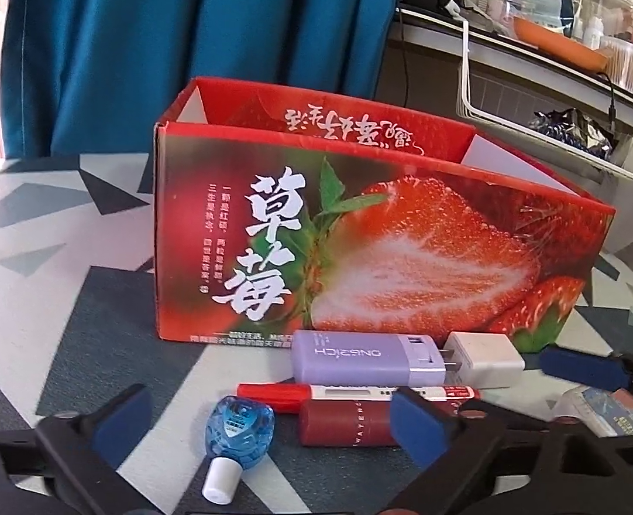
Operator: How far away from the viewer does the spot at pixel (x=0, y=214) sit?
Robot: Looks like 33.8 centimetres.
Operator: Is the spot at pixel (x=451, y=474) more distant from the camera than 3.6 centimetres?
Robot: Yes
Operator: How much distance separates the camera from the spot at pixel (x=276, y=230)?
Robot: I'd say 22.2 centimetres.
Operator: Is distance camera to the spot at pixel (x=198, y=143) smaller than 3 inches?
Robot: No
